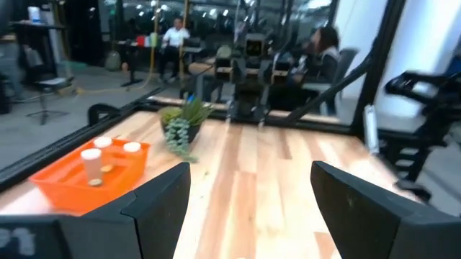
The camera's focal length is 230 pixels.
Input: Looking through the wrist camera, on which side of the gripper would you not find the pale pill bottle located at column 103, row 142: right or left?
Output: right
Input: If only the right half of the picture were blacked out, would the small bright orange plastic basket located at column 63, row 197 be mostly blacked out too?
Output: no
